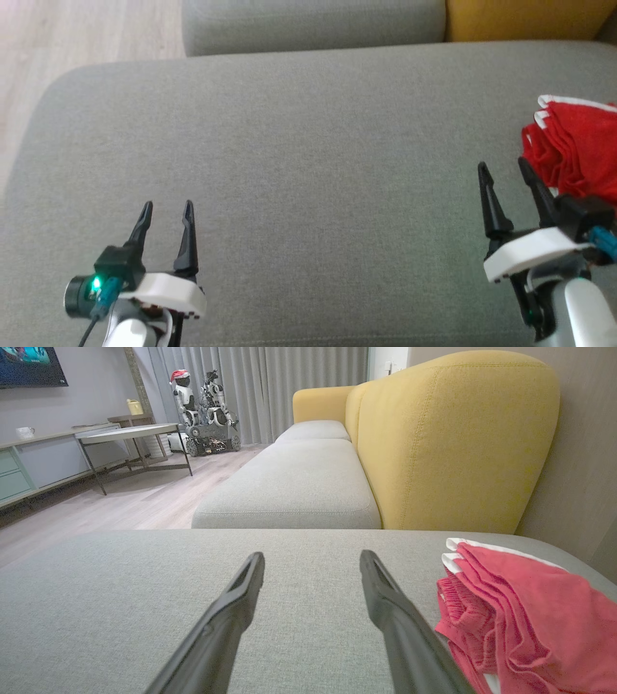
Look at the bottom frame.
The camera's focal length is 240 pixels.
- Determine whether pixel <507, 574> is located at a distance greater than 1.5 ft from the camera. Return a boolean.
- False
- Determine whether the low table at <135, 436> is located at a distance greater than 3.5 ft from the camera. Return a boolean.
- True
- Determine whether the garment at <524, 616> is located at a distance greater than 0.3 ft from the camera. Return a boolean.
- True
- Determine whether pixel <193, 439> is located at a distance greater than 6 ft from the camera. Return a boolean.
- True
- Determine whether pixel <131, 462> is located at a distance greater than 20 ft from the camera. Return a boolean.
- False
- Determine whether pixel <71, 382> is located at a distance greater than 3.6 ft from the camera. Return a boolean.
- True
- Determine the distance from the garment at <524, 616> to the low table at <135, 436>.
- Approximately 8.1 ft
